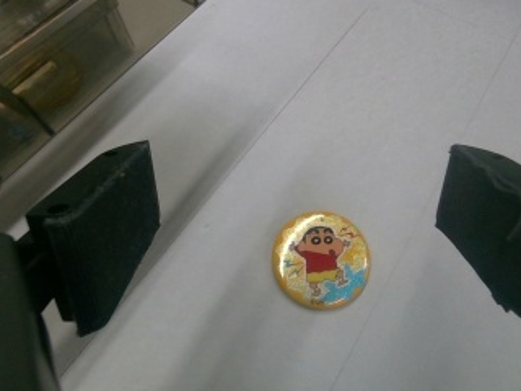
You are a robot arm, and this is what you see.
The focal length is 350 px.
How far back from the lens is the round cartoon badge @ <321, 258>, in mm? 157 mm
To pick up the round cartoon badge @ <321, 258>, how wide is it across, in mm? 43 mm
